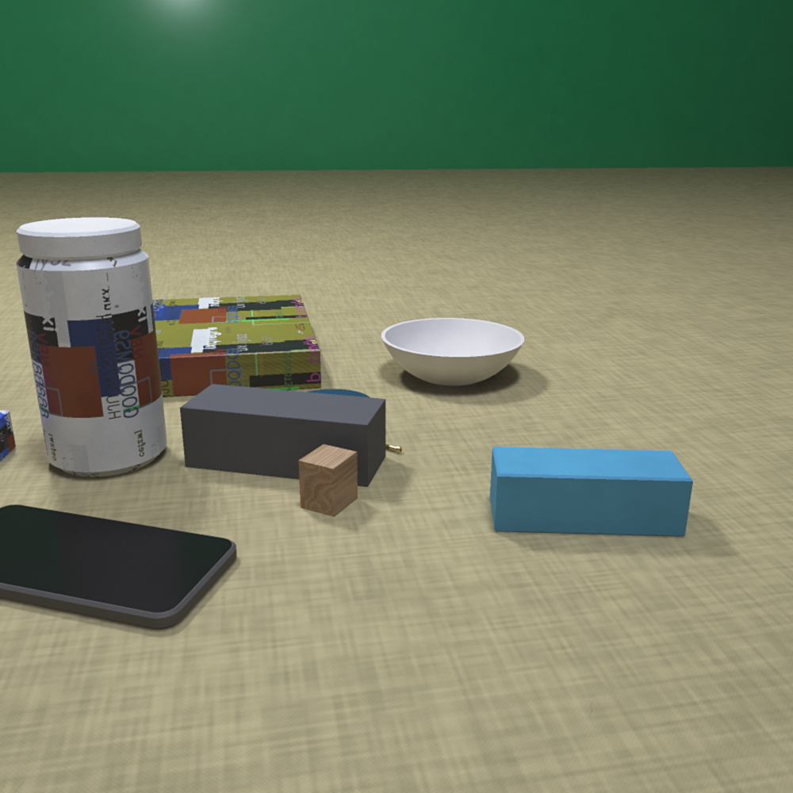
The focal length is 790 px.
the block at [279, 430] → the box at [235, 344] length ... 19 centimeters
closer: the bowl at [453, 344] or the block at [279, 430] ... The block
far object the box at [235, 344] vs point [605, 124] ... Point [605, 124]
